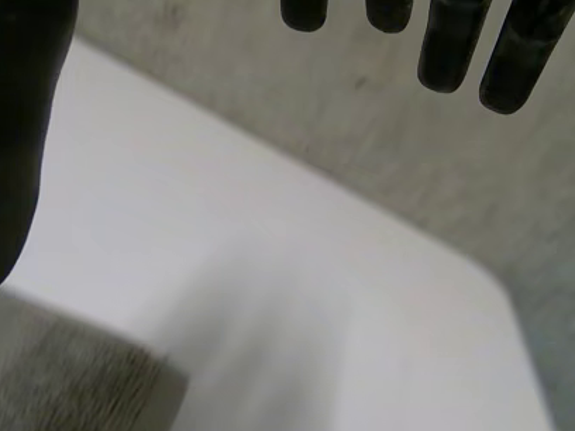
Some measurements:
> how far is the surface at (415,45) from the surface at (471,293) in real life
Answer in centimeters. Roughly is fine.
24
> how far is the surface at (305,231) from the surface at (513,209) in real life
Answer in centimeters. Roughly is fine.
25
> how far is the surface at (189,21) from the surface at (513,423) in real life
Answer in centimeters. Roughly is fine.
46
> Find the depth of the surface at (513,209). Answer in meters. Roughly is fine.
0.58
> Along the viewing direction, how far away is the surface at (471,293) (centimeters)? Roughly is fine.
53
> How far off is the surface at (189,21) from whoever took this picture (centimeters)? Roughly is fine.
56
